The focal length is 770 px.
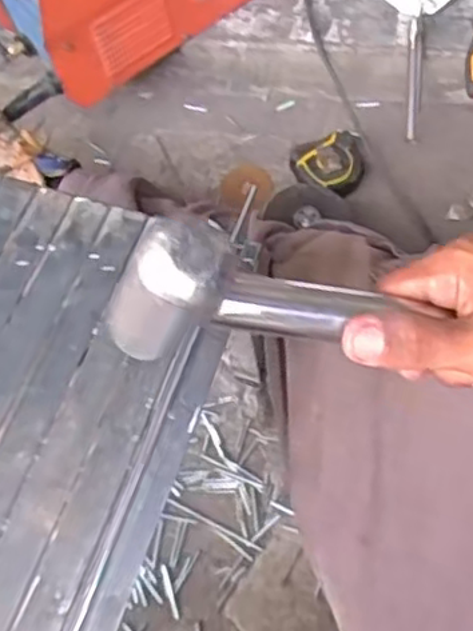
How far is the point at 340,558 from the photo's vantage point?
426mm

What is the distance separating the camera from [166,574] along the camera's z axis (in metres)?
0.79

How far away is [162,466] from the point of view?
1.424 feet

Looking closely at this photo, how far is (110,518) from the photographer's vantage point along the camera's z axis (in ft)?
1.40

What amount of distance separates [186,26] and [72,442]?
61.2 centimetres

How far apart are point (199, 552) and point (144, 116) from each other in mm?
531

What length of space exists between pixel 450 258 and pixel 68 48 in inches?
23.08

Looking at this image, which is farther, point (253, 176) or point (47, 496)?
point (253, 176)

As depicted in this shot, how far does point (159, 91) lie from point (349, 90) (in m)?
0.25

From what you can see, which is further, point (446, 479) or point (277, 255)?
point (277, 255)

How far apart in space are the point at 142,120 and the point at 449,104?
398mm

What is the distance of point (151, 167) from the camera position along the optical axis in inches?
38.08

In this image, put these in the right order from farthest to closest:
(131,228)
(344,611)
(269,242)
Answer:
(269,242) > (131,228) > (344,611)

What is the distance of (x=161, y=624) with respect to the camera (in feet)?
2.54

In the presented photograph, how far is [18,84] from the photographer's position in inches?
40.10

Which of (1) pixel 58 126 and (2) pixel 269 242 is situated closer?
(2) pixel 269 242

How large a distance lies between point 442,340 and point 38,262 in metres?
0.26

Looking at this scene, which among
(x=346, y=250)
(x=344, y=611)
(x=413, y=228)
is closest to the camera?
(x=344, y=611)

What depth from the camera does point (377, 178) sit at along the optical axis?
921mm

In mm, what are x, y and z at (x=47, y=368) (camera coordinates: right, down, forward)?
(-106, 28, 457)

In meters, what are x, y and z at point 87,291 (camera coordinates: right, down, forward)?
(-0.088, -0.016, 0.474)

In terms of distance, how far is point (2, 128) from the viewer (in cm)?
81.8

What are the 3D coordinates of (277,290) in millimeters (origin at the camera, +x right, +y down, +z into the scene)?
(18, -12, 338)
